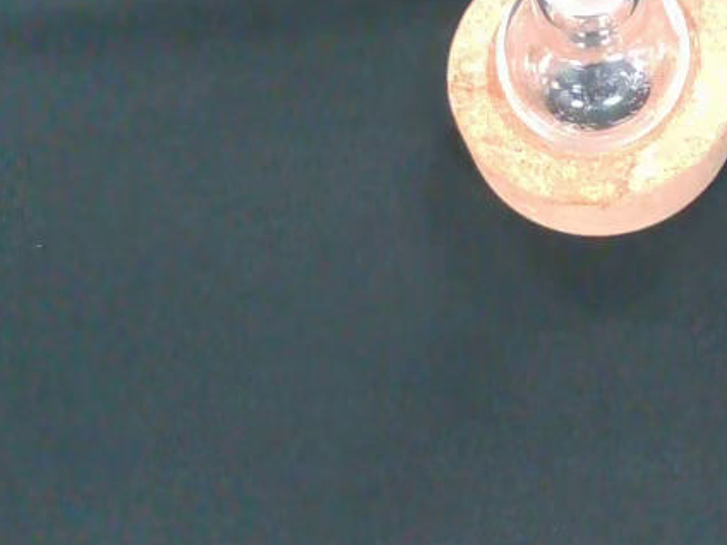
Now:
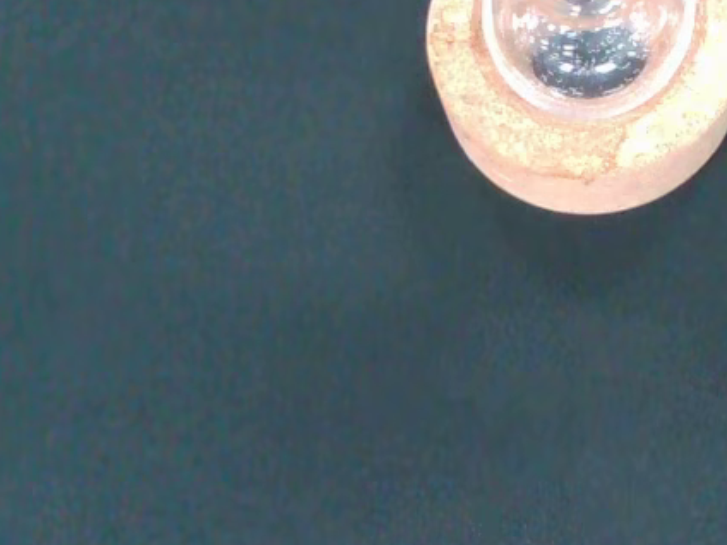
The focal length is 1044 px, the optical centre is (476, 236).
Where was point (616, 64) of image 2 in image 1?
[622, 97]
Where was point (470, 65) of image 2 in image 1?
[489, 110]
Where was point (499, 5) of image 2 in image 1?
[512, 53]
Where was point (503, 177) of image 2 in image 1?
[527, 208]
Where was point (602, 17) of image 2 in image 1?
[606, 50]
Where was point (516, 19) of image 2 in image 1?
[528, 64]
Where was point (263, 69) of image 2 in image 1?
[301, 125]
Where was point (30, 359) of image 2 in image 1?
[110, 404]
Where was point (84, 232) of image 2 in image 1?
[151, 285]
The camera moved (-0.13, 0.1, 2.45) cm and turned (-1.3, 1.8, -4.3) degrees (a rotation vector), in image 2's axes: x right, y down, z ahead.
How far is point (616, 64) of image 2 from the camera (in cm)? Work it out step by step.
In image 1: (622, 97)
Lens distortion: small
Corrected for the turn = (622, 97) rotated by (1.3, -1.8, 4.3) degrees = (600, 84)
Disparity in y = 84 - 64 = 20 px
Pixels from centre = 84 - 236 = -152 px
Depth = (focal length * move down - pixels from centre * move ahead) / disparity = (1044 * 0.1 - (-152) * 2.45) / 20 = (104.4 - (-372.4)) / 20 = 476.8 / 20 = 23.8 cm
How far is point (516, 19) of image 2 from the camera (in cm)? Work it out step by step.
In image 1: (528, 64)
Lens distortion: small
Corrected for the turn = (528, 64) rotated by (1.3, -1.8, 4.3) degrees = (509, 43)
Disparity in y = 43 - 19 = 24 px
Pixels from centre = 43 - 236 = -193 px
Depth = (focal length * move down - pixels from centre * move ahead) / disparity = (1044 * 0.1 - (-193) * 2.45) / 24 = (104.4 - (-472.85)) / 24 = 577.25 / 24 = 24.1 cm
